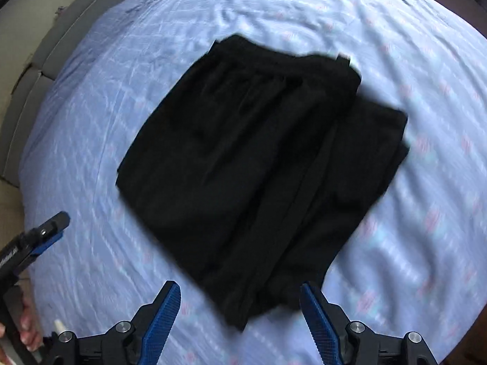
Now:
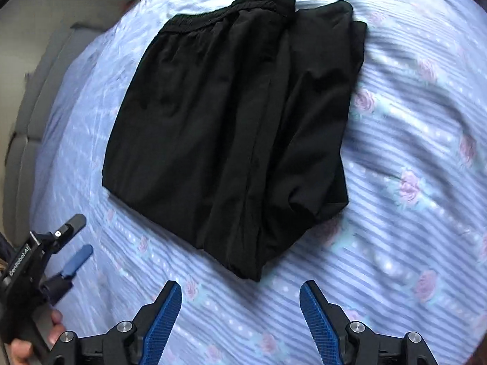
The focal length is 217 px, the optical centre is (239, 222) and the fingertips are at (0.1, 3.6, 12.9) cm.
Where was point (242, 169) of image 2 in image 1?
[255, 252]
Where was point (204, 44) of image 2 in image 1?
[255, 95]
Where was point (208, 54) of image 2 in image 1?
[256, 113]
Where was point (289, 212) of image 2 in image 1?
[275, 298]
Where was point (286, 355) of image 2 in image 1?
out of view
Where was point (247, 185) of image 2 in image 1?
[257, 267]
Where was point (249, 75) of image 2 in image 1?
[288, 161]
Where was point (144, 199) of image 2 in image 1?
[160, 229]
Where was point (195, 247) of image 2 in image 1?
[197, 282]
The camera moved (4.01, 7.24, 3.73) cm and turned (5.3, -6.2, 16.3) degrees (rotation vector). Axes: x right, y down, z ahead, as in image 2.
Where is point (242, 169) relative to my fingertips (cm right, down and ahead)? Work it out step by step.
Same point in image 1: (255, 252)
Lens distortion: small
With the camera's turn undone = (255, 252) rotated by (-5.3, 6.2, -16.3) degrees = (290, 264)
Parallax in y = 264 - 169 = 95 px
Pixels from centre = 264 - 222 = 42 px
Depth = (focal length * move down - pixels from centre * move ahead) / parallax = (217 * 7.24 - 42 * 3.73) / 95 = (1571.08 - 156.66) / 95 = 1414.42 / 95 = 14.9 cm
Right of the camera = (x - centre x) * depth / focal length = (242 - 239) * 14.9 / 217 = 0.2 cm
Down from the camera = (y - centre y) * depth / focal length = (169 - 222) * 14.9 / 217 = -3.6 cm
Offset = (right, down, depth) - fingertips = (0.2, -3.6, 14.9) - (0.1, 3.6, 12.9) = (0.1, -7.2, 2.0) cm
Between the fingers? no
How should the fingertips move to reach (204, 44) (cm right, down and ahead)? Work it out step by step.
Same point in image 1: (255, 95)
Lens distortion: too large to triangulate
Depth ≈ 17.7 cm
Right of the camera ≈ -3.9 cm
Down from the camera ≈ -19.7 cm
Offset = (right, down, depth) - fingertips = (-3.9, -19.7, 17.7) - (0.1, 3.6, 12.9) = (-4.0, -23.3, 4.8) cm
Between the fingers? no
